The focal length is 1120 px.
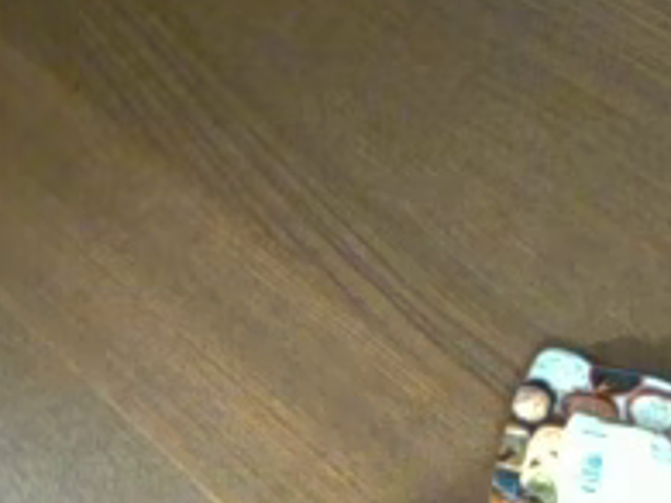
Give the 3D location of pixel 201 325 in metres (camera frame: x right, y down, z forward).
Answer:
(-0.059, 0.032, 0.495)

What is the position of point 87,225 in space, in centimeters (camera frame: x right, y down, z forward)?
(-11.7, -1.2, 52.4)

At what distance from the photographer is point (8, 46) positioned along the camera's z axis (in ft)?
1.89

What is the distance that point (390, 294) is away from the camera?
488 mm

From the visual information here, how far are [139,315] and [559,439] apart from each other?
19.1 centimetres

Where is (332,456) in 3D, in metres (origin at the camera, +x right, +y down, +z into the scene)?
(-0.002, 0.083, 0.463)

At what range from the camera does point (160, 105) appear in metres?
0.55

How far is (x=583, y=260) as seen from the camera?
0.48 meters

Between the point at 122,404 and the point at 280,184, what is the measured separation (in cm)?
12.3

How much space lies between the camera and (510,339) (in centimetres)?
47.2

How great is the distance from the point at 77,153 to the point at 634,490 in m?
0.30

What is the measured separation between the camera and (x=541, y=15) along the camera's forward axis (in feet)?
1.75

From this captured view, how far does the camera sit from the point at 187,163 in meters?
0.53

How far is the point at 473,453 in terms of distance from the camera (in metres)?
0.46

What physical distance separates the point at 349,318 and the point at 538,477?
4.18 inches

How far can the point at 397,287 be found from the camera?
1.605 feet
